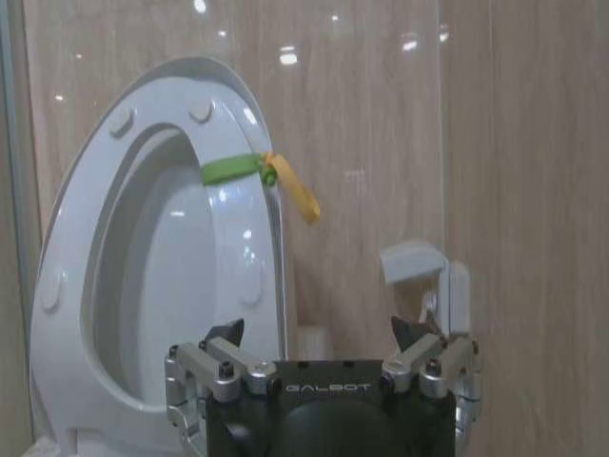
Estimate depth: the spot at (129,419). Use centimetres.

~42.0 centimetres

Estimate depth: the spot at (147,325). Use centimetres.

~49.1 centimetres

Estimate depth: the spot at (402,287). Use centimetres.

~73.3 centimetres

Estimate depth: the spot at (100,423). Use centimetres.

~43.3 centimetres

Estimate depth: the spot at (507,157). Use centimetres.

~41.6 centimetres

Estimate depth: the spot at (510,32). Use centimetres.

~39.4 centimetres

